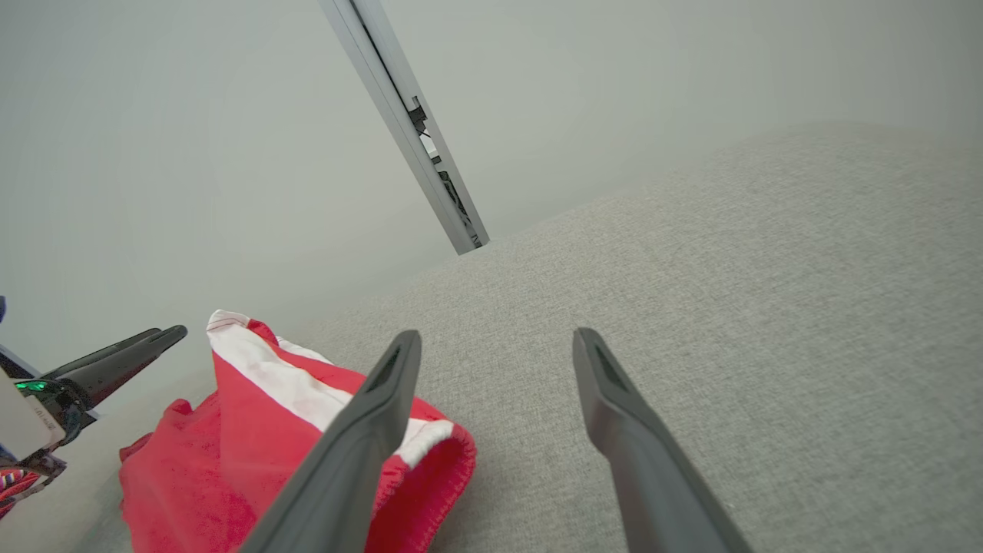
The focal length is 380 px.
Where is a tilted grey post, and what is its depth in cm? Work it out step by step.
Location: (406, 130)
Opposite edges: (389, 129), (428, 108)
Size in the image = sqrt((428 - 389)^2 + (129 - 108)^2) = 44 px
Real size ≈ 6.7 cm
Distance = focal length * real size / size in the image = 380 * 6.7 / 44 = 57.9 cm
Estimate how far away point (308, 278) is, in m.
0.680
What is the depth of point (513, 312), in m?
0.258
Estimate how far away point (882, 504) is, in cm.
11.0
